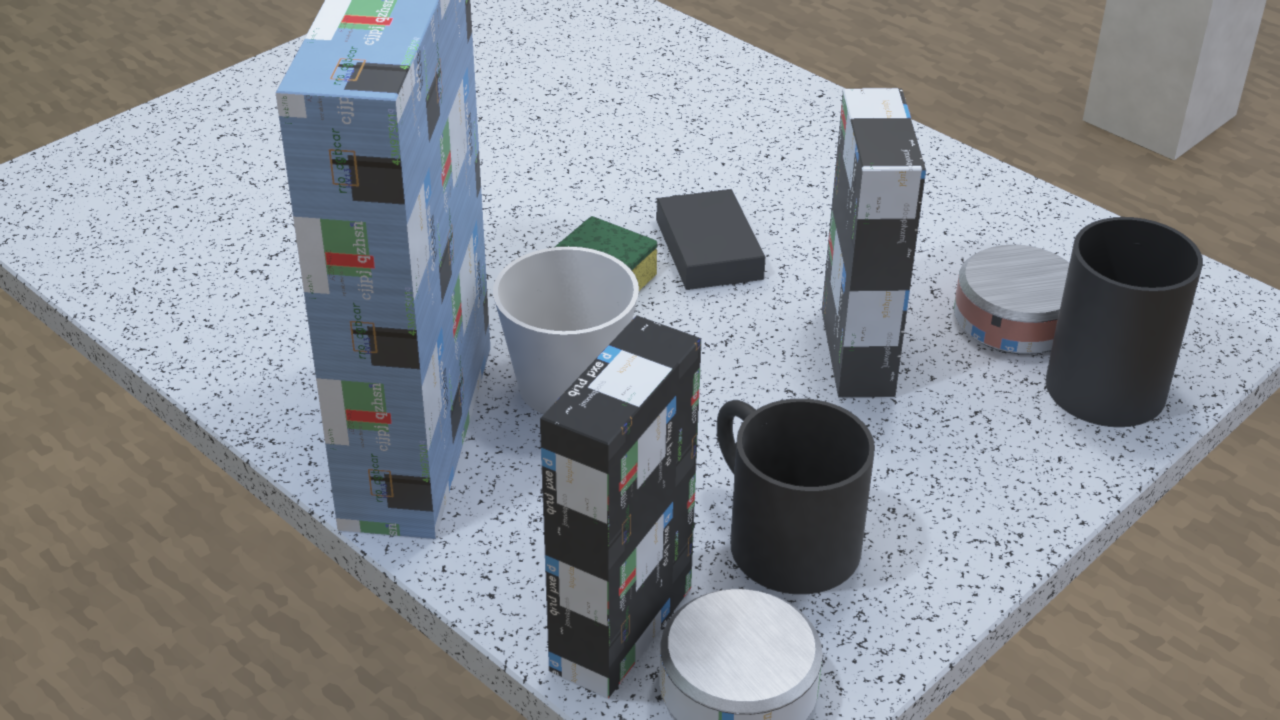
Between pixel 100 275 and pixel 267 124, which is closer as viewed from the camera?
pixel 100 275

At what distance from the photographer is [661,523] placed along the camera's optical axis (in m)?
0.900

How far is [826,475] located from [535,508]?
17.4cm

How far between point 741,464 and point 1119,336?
0.869ft

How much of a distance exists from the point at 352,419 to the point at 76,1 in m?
2.454

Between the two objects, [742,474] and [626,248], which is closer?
[742,474]

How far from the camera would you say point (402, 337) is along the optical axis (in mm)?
913

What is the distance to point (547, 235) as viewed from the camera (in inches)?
49.09

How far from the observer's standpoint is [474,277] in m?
1.064

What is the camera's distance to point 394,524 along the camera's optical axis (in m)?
1.003

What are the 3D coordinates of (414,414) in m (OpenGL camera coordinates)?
(-0.124, -0.030, -0.947)

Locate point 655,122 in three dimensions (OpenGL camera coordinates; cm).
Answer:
(1.2, 18.8, -136.8)

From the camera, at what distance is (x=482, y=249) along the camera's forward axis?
42.70 inches

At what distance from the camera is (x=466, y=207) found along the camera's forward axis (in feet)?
3.347

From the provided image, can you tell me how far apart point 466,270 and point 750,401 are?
0.205 m

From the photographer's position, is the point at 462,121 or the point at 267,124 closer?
the point at 462,121

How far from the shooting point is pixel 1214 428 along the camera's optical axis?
1.098 m
